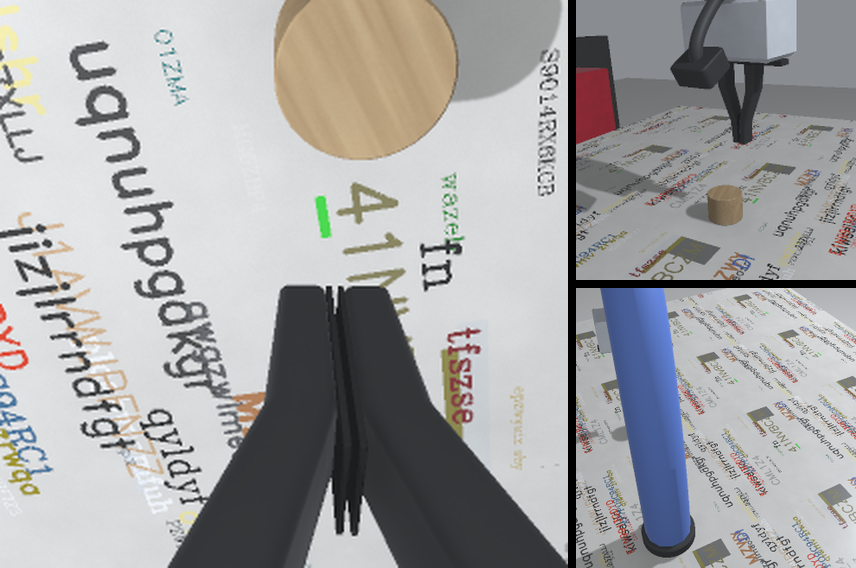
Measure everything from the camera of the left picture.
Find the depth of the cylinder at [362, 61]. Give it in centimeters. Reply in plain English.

The cylinder at [362, 61] sits 14.9 centimeters from the camera.

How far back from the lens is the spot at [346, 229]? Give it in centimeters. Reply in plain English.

Looking through the camera, the spot at [346, 229] is about 21.6 centimeters away.

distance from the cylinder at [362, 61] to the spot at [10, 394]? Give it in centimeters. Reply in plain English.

A straight line from the cylinder at [362, 61] to the spot at [10, 394] would be 19.4 centimeters long.

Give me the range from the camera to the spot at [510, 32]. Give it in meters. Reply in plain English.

The camera is separated from the spot at [510, 32] by 0.179 meters.

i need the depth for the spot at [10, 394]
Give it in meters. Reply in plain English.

The estimated depth of the spot at [10, 394] from the camera is 0.259 meters.

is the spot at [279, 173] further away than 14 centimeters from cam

yes

